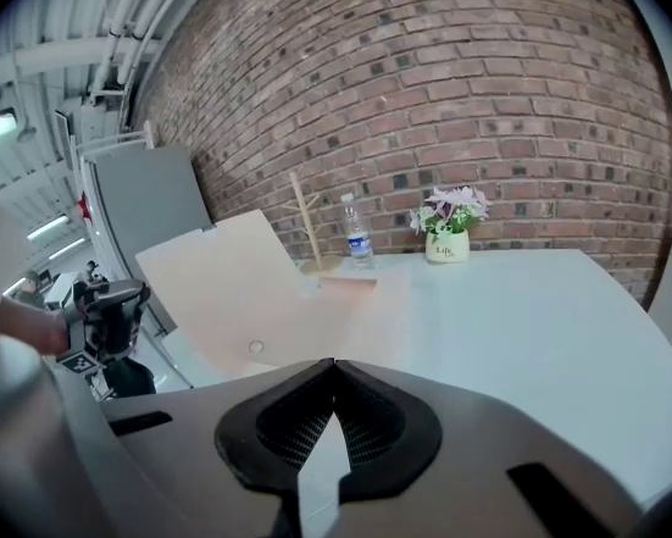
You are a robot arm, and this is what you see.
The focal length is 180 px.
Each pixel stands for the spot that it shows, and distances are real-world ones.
est. distance the spot at pixel (x=276, y=384) to the spot at pixel (x=214, y=192) - 115.2 centimeters
est. distance the spot at pixel (x=467, y=220) to the spot at pixel (x=400, y=214) - 20.7 centimeters
est. distance the spot at pixel (x=331, y=161) to the spot at pixel (x=239, y=127) - 48.4 centimeters
